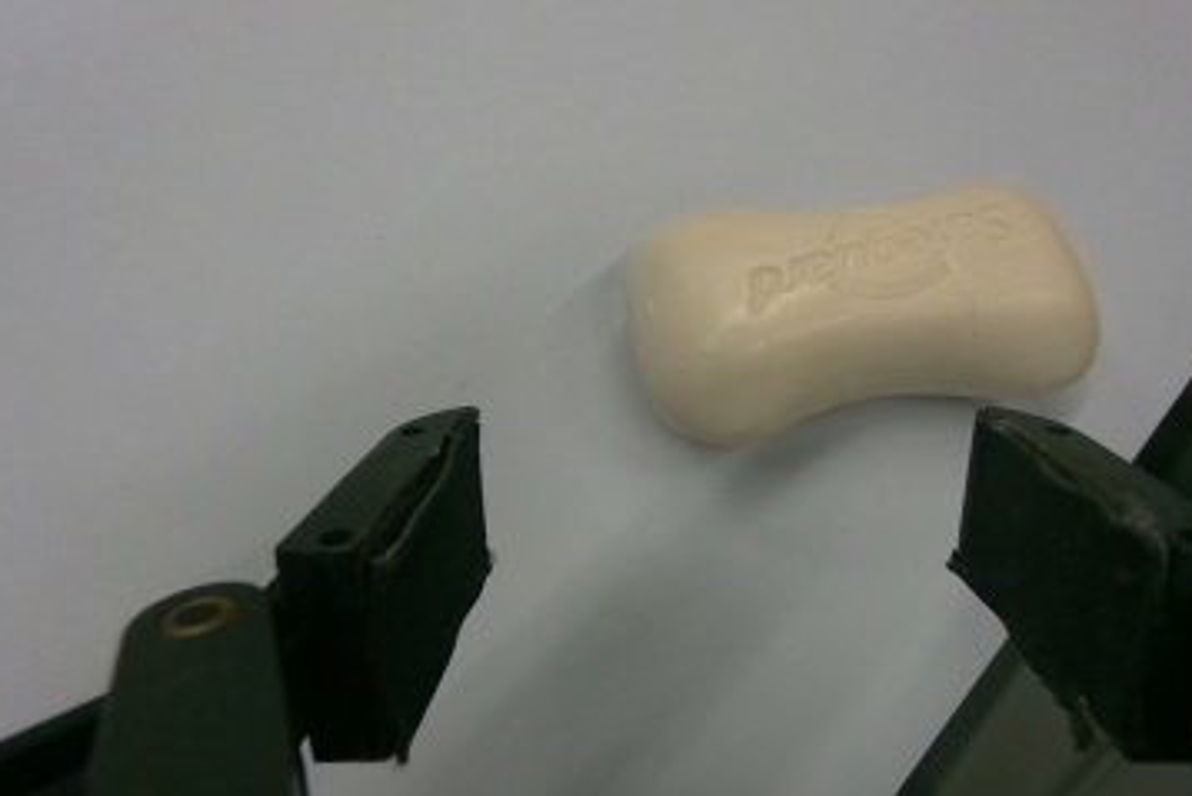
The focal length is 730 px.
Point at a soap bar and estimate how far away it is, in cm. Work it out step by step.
Location: (860, 308)
Edges: (629, 345), (1079, 269)
Size in the image = √((1079 - 629)² + (345 - 269)²) = 456 px
Real size ≈ 9.5 cm
Depth = focal length × real size / size in the image = 730 × 9.5 / 456 = 15.2 cm
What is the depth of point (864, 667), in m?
0.134
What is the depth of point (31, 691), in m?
0.121
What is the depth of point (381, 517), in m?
0.071
